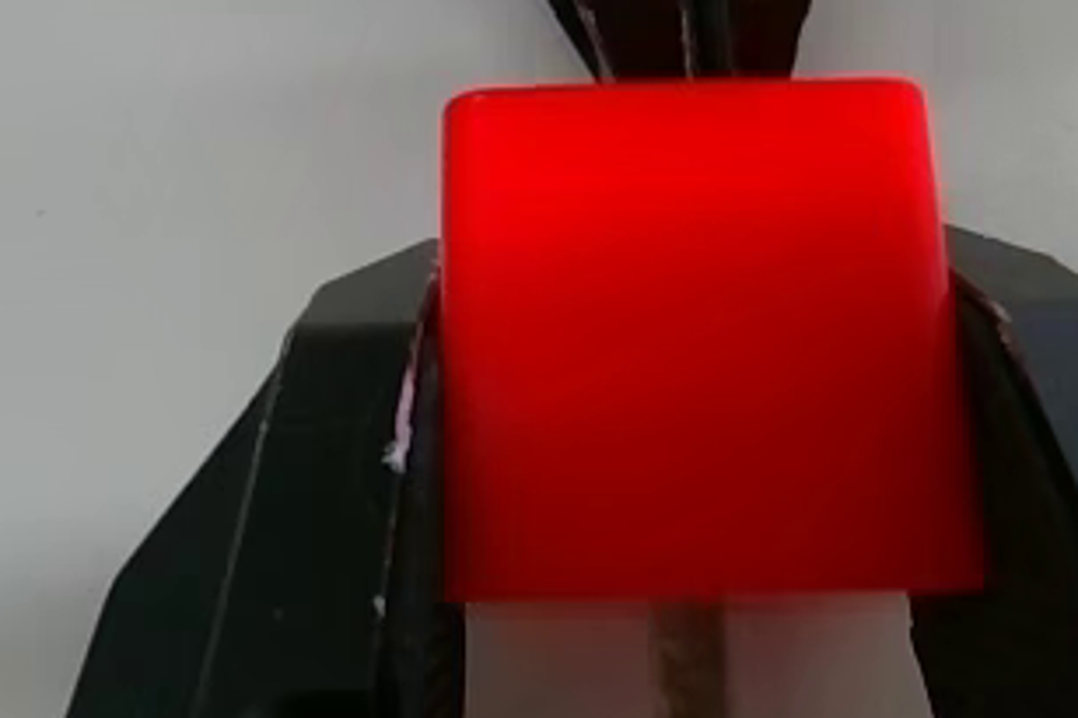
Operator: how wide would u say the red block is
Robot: 1.1in
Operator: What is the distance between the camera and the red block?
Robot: 3.0in
